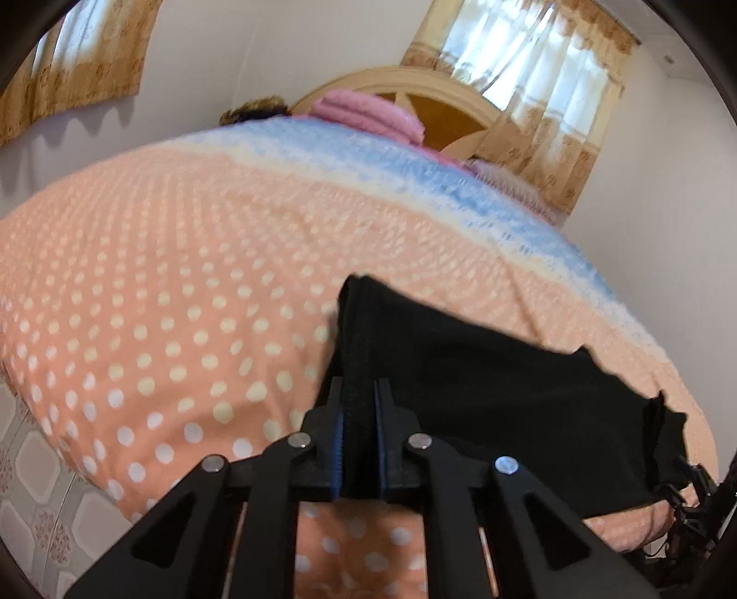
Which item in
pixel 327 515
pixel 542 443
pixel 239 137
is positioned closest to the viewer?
pixel 327 515

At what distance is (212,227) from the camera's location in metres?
0.215

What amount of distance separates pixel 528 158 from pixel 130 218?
6.390 ft

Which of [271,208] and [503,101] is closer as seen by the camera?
[271,208]

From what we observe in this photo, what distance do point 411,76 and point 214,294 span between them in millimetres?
1820

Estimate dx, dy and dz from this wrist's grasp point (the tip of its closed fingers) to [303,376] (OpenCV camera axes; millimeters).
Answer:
(-30, -2, 15)

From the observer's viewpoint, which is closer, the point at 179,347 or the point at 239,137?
the point at 179,347

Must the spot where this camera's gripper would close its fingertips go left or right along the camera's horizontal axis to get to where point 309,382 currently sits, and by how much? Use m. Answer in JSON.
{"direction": "left", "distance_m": 0.026}

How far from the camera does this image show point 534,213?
1223 millimetres

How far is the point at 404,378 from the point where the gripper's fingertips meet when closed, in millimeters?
22

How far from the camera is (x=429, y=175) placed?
2.338 feet

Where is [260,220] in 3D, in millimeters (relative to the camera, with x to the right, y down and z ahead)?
(-95, -91, 248)

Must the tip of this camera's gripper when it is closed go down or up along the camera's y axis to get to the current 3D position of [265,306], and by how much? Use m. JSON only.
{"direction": "up", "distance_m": 0.041}

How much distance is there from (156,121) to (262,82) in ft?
2.698

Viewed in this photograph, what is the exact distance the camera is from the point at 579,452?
120mm

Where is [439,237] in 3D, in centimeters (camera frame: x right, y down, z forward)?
(10.8, -10.7, 36.6)

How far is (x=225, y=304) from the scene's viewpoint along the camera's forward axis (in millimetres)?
161

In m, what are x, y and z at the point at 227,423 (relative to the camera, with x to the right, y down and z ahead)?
(-0.062, 0.050, 0.115)

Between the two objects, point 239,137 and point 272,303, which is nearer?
point 272,303

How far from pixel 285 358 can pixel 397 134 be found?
1361 mm

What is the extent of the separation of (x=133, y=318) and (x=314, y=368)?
0.115m

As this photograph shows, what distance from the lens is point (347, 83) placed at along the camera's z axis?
4.278 ft

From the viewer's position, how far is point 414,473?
0.199 ft

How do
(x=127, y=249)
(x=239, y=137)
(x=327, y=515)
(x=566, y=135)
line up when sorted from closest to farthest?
(x=327, y=515), (x=127, y=249), (x=239, y=137), (x=566, y=135)

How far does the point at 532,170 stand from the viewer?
4.573ft

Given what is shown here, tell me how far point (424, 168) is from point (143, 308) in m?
0.877

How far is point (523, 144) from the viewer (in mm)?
1311
